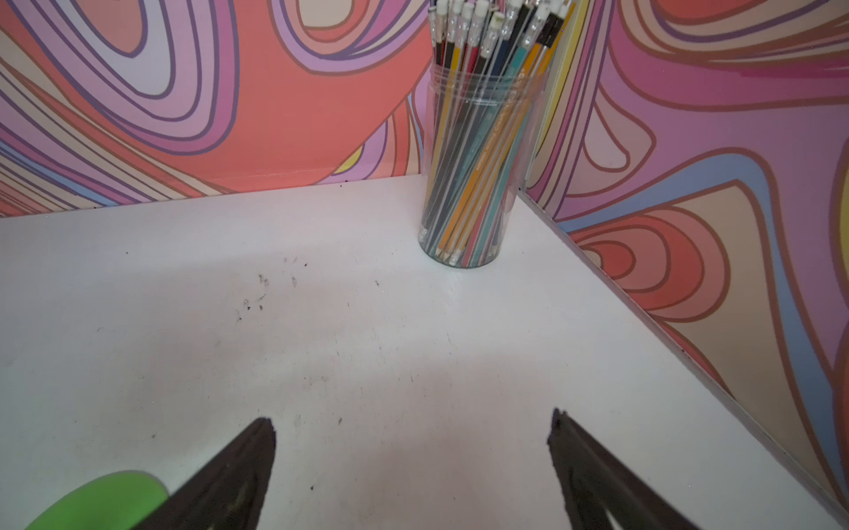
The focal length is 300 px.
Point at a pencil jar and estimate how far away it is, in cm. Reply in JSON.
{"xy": [482, 116], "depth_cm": 20.1}
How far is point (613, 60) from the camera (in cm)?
30.6
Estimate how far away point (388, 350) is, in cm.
21.9
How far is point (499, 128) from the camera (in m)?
0.206
